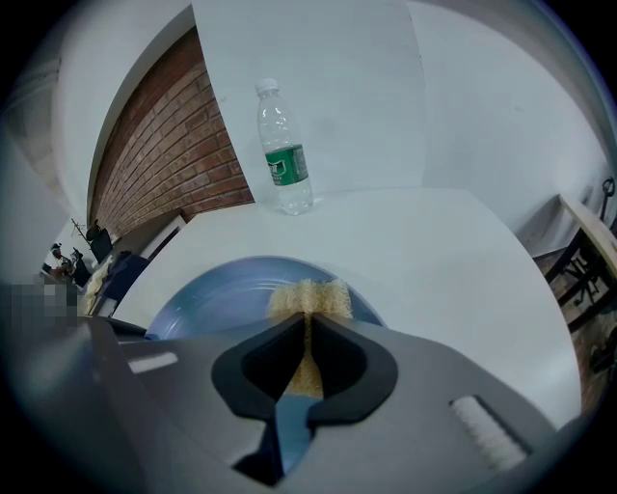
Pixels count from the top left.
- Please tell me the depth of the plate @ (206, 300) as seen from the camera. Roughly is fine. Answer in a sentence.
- The distance from the camera to the plate @ (206, 300) is 15 centimetres.
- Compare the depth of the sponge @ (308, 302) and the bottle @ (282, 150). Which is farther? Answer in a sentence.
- Of the pair the sponge @ (308, 302) and the bottle @ (282, 150), the one farther out is the bottle.
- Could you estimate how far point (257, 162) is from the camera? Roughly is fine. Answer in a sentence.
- Measured from the camera, point (257, 162) is 30 centimetres away.
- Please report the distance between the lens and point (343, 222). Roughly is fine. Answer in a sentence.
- The depth of point (343, 222) is 23 centimetres.
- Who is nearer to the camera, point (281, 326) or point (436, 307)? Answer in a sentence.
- Of the two, point (281, 326) and point (436, 307), the one nearest the camera is point (281, 326).
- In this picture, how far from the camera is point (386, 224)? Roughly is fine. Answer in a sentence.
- The camera sees point (386, 224) at a depth of 20 centimetres.
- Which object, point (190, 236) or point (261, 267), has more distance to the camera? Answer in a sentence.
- Measured from the camera, the farther of point (190, 236) and point (261, 267) is point (190, 236).
